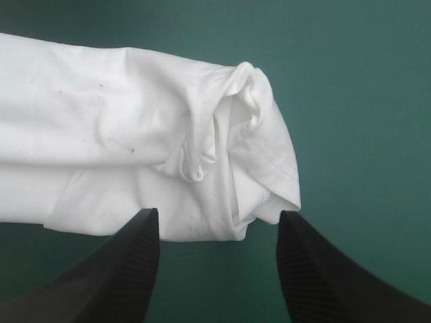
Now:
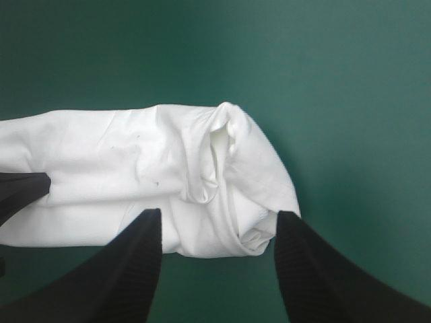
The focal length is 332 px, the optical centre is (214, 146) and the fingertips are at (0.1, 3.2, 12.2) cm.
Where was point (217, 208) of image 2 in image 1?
[212, 187]
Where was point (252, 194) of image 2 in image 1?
[260, 175]
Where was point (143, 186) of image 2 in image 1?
[110, 152]
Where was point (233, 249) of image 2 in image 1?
[222, 235]
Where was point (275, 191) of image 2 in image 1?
[283, 173]
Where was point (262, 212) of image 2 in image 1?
[265, 195]
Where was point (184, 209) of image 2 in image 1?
[157, 184]
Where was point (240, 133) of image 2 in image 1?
[265, 103]
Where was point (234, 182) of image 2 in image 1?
[241, 160]
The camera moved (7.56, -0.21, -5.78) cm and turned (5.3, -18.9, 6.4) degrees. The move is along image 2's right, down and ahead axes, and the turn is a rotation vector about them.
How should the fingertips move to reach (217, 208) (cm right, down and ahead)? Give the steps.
Same point in image 1: (212, 187)
Lens distortion: small
With the camera's turn undone = (212, 187) rotated by (-5.3, 18.9, -6.4) degrees = (333, 216)
Shift in x = 333 - 217 = 116 px
Pixels from centre = 333 - 214 = 119 px
Depth = (focal length * move right - pixels from centre * move ahead) / shift = (332 * 7.56 - 119 * (-5.78)) / 116 = (2509.92 - (-687.82)) / 116 = 3197.74 / 116 = 27.6 cm
Right of the camera = (x - centre x) * depth / focal length = (217 - 214) * 27.6 / 332 = 0.2 cm
Down from the camera = (y - centre y) * depth / focal length = (208 - 146) * 27.6 / 332 = 5.2 cm
Offset = (right, down, depth) - fingertips = (0.2, 5.2, 27.6) - (0.1, 3.2, 12.2) = (0.1, 2.0, 15.4) cm
Is that point where the fingertips would close? no
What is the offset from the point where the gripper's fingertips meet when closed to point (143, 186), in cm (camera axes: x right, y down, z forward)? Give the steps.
Same point in image 1: (110, 152)
Lens distortion: small
With the camera's turn undone = (110, 152) rotated by (-5.3, 18.9, -6.4) degrees = (225, 187)
Shift in x = 225 - 143 = 82 px
Pixels from centre = 225 - 214 = 11 px
Depth = (focal length * move right - pixels from centre * move ahead) / shift = (332 * 7.56 - 11 * (-5.78)) / 82 = (2509.92 - (-63.58)) / 82 = 2573.5 / 82 = 31.4 cm
Right of the camera = (x - centre x) * depth / focal length = (143 - 214) * 31.4 / 332 = -6.7 cm
Down from the camera = (y - centre y) * depth / focal length = (186 - 146) * 31.4 / 332 = 3.8 cm
Offset = (right, down, depth) - fingertips = (-6.7, 3.8, 31.4) - (0.1, 3.2, 12.2) = (-6.8, 0.6, 19.2) cm
Is that point where the fingertips would close? no
